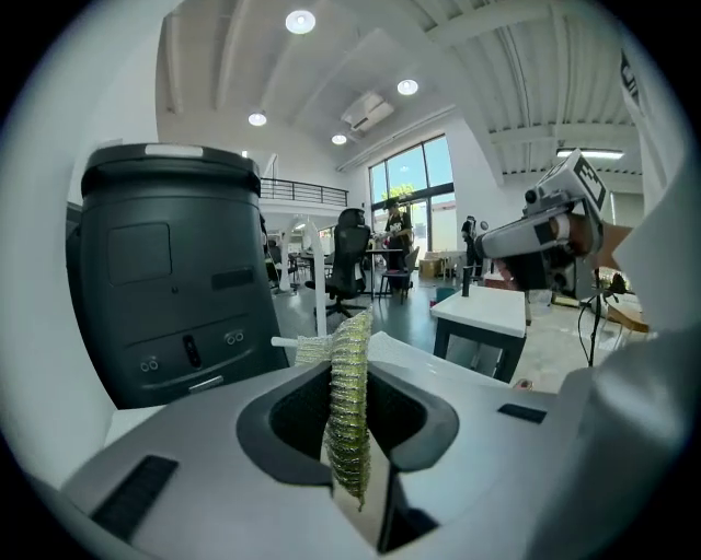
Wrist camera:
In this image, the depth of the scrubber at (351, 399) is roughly 8.5 cm.
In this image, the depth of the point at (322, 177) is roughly 564.9 cm.
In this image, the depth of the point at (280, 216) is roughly 526.9 cm.
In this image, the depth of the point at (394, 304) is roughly 222.6 cm.
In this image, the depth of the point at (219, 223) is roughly 33.0 cm.
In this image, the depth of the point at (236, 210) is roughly 36.3 cm.
